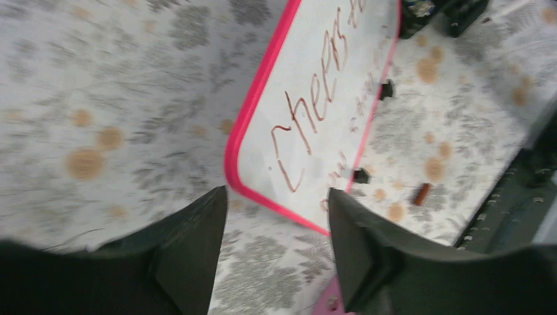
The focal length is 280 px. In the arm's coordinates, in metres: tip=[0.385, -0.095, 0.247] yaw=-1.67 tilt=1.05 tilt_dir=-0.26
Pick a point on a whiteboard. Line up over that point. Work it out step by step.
Whiteboard: at (296, 141)
Where the gripper would land: (263, 197)
Offset right in the image ≈ 0.028 m
Offset up in the image ≈ 0.042 m
Image right, in the arm's axes = (cos(yaw), sin(yaw)) = (cos(-1.67), sin(-1.67)) = (-0.099, -0.995)
Image up, in the arm's axes = (-sin(yaw), cos(yaw)) = (0.995, -0.099)
Move = offset right * image right + offset up * image up = 0.028 * (-0.099, -0.995) + 0.042 * (0.995, -0.099) = (0.039, -0.032) m
Target = tip + move = (0.385, -0.095) + (0.039, -0.032) = (0.424, -0.127) m
Length of the move = sqrt(0.039^2 + (-0.032)^2) = 0.050 m
Lined up before the move (within 0.02 m)? 0.050 >= 0.02, so no
